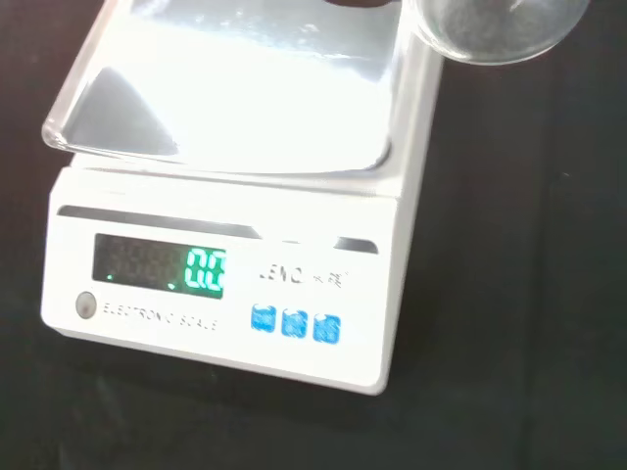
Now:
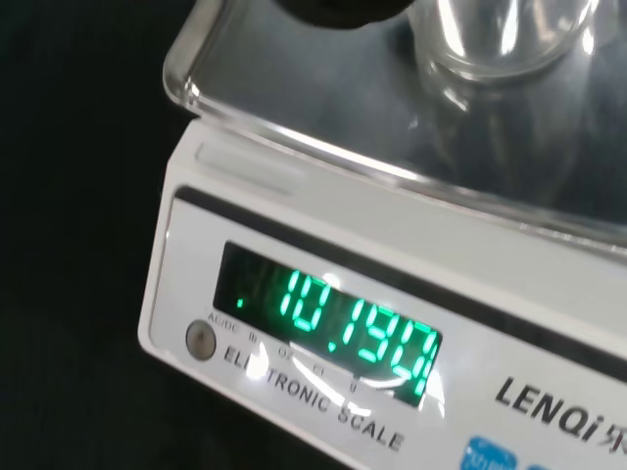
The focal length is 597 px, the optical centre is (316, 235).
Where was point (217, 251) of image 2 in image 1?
[90, 241]
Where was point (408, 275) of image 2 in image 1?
[203, 223]
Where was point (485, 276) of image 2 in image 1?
[243, 213]
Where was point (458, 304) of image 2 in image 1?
[232, 231]
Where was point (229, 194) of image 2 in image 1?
[93, 204]
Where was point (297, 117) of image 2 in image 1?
[127, 148]
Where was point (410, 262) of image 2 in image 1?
[204, 216]
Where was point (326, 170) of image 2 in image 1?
[151, 179]
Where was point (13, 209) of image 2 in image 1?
out of view
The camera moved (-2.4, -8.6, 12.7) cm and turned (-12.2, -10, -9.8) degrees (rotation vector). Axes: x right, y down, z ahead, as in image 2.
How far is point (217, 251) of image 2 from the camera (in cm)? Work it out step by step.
Match in image 1: (90, 241)
Lens distortion: small
Corrected for the turn = (90, 241) rotated by (12.2, 10, 9.8) degrees = (211, 86)
Disparity in y = 86 - 251 = -165 px
Pixels from centre = 86 - 235 = -149 px
Depth = (focal length * move down - pixels from centre * move ahead) / disparity = (597 * (-8.6) - (-149) * 12.7) / (-165) = (-5134.2 - (-1892.3)) / (-165) = -3241.9 / (-165) = 19.6 cm
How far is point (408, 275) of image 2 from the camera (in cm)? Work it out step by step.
Match in image 1: (203, 223)
Lens distortion: small
Corrected for the turn = (203, 223) rotated by (12.2, 10, 9.8) degrees = (321, 84)
Disparity in y = 84 - 275 = -191 px
Pixels from centre = 84 - 235 = -151 px
Depth = (focal length * move down - pixels from centre * move ahead) / disparity = (597 * (-8.6) - (-151) * 12.7) / (-191) = (-5134.2 - (-1917.7)) / (-191) = -3216.5 / (-191) = 16.8 cm
